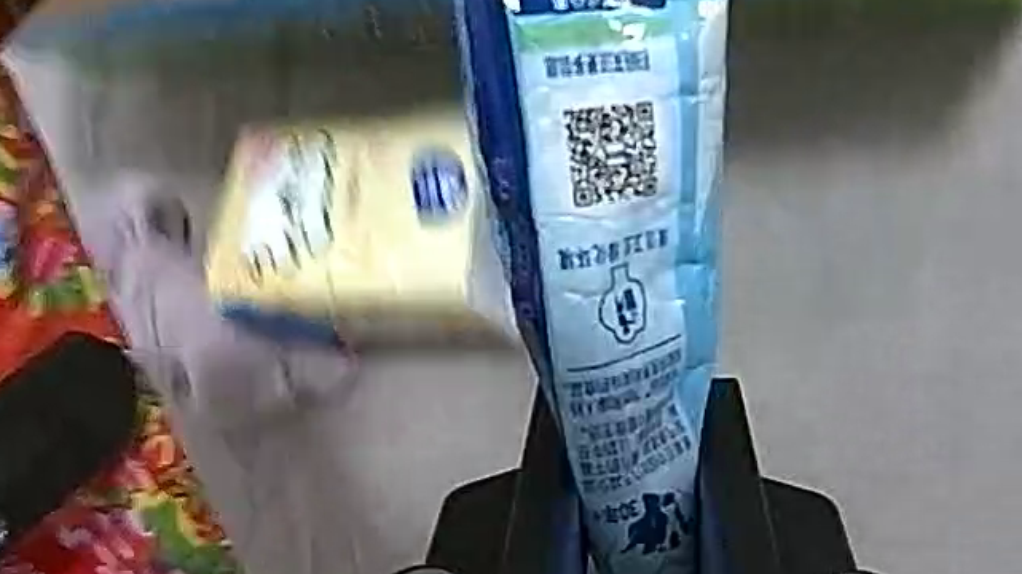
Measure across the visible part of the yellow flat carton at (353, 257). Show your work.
Actual span ≈ 7.4 cm
Edge pixels: (331, 119), (368, 344)
Span in the image = √((368 - 331)² + (344 - 119)²) = 228 px
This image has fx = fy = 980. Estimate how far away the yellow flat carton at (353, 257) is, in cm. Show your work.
Distance = focal length × actual span / span in the image = 980 × 7.4 / 228 = 31.8 cm
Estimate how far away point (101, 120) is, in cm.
35.4
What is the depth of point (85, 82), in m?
0.36
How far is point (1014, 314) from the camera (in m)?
0.27
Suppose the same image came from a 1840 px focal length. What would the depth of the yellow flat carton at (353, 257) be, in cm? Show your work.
Distance = focal length × actual span / span in the image = 1840 × 7.4 / 228 = 59.7 cm
